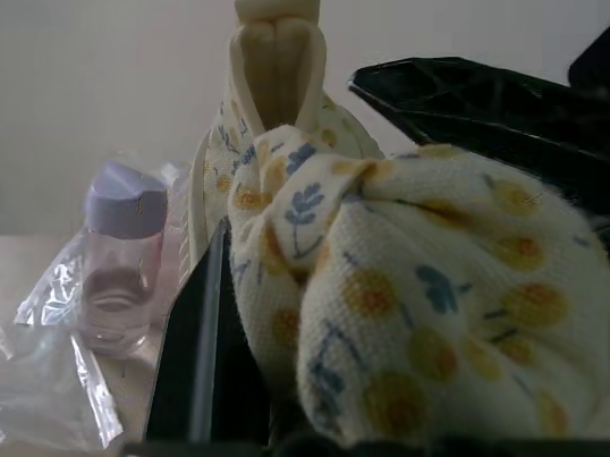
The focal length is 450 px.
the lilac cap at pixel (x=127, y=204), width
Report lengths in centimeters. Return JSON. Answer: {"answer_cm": 5.3}
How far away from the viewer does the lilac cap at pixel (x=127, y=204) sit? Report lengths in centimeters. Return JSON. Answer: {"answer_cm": 29.0}
